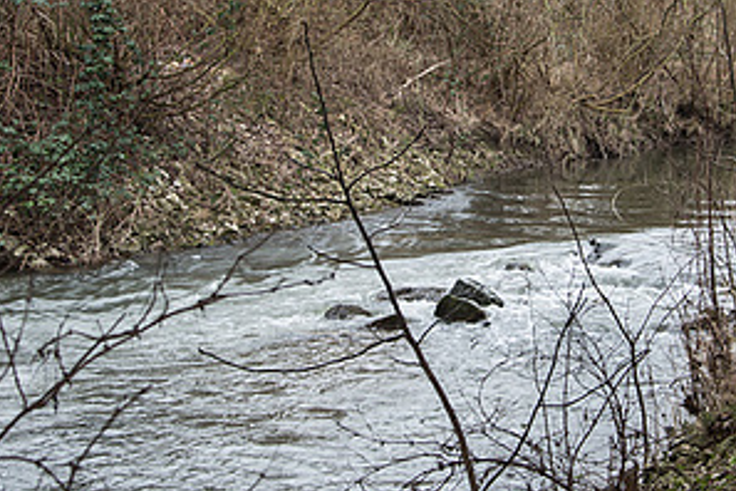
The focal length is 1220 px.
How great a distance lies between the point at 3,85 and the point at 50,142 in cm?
82

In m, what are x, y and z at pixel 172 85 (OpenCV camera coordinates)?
(-2.42, -1.99, 15.34)

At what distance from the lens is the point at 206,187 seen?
15.6m

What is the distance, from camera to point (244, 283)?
12.8 metres

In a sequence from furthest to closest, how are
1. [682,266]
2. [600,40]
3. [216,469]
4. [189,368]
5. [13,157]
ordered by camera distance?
[600,40] → [13,157] → [682,266] → [189,368] → [216,469]

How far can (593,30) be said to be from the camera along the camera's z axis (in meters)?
17.3

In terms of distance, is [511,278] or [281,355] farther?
[511,278]

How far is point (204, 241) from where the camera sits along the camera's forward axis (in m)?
14.8

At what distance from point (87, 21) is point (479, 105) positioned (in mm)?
8505

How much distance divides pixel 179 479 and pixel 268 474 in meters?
0.50

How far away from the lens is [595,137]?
2082cm

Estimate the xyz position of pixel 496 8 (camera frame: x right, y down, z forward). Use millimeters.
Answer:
(2163, -3982, 20305)

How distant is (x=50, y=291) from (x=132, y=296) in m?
0.97

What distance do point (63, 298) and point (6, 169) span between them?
1401 mm

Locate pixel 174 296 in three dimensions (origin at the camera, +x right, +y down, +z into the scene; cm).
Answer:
(-186, 48, 1217)

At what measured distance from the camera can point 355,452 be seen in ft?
24.0

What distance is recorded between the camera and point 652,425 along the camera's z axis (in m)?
7.14

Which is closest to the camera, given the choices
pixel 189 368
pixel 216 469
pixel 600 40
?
pixel 216 469

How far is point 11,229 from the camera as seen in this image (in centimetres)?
1382

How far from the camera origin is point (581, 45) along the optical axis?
16061mm

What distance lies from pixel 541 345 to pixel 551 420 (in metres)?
2.12

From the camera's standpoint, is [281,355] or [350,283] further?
[350,283]

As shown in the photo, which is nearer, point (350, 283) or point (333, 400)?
point (333, 400)
